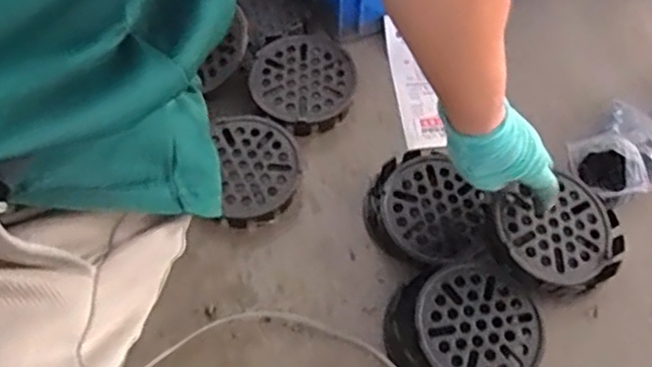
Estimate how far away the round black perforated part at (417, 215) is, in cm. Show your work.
Edges: (363, 208), (487, 208)
True size ≈ 14.2 cm
Size in the image = 487 − 363 = 124 px
Focal length ≈ 670 px
Depth = focal length × true size ÷ size in the image = 670 × 14.2 ÷ 124 = 76.7 cm
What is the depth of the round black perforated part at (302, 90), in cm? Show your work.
Edges: (247, 84), (356, 84)
True size ≈ 13.9 cm
Size in the image = 356 − 247 = 109 px
Depth = focal length × true size ÷ size in the image = 670 × 13.9 ÷ 109 = 85.4 cm
